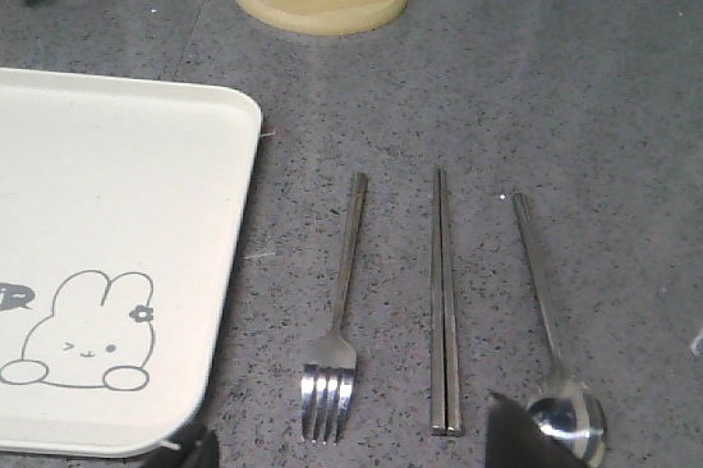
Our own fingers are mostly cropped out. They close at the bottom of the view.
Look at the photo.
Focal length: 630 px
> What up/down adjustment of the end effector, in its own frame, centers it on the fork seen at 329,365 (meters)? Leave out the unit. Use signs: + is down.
0.069
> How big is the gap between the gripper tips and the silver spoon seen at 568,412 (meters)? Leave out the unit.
0.209
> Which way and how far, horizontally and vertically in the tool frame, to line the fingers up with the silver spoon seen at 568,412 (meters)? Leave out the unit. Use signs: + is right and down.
[0.101, 0.086]
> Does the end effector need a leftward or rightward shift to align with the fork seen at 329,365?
left
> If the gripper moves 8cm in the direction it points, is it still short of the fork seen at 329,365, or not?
Yep
